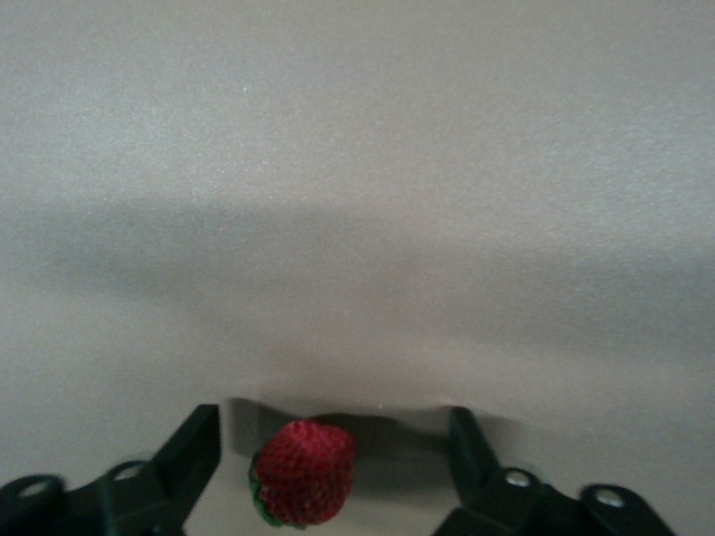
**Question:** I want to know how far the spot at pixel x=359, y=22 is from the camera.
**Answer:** About 12.9 cm

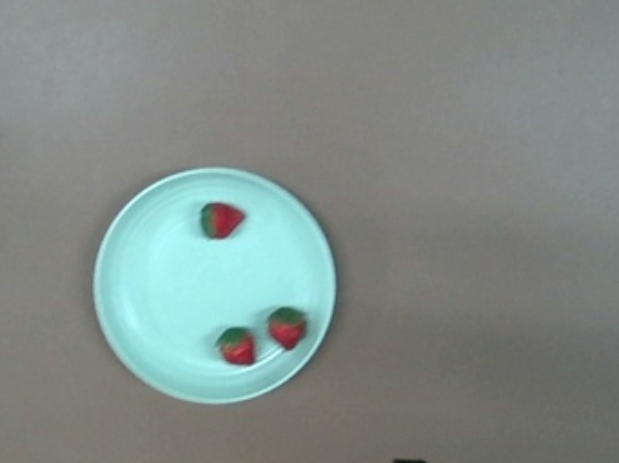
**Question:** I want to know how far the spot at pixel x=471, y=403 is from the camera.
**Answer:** About 63.3 cm

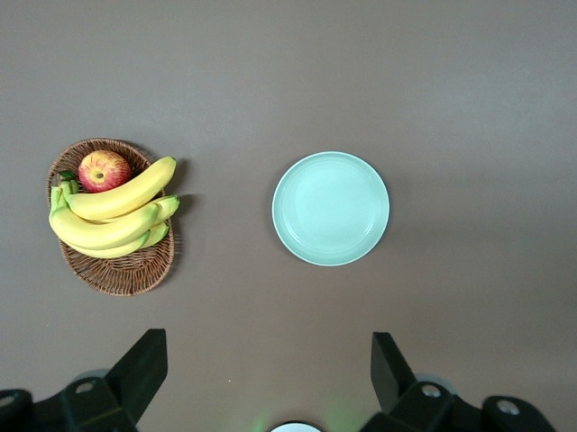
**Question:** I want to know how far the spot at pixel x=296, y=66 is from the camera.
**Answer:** About 57.1 cm

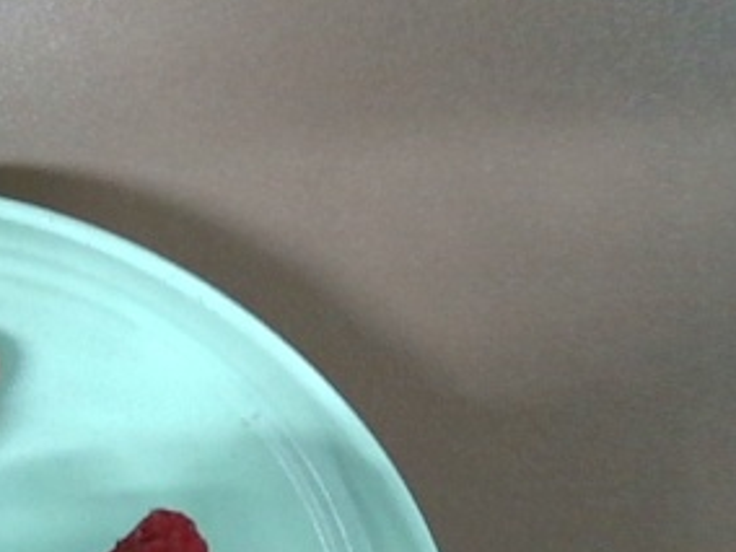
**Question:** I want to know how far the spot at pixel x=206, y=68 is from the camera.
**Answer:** About 17.4 cm

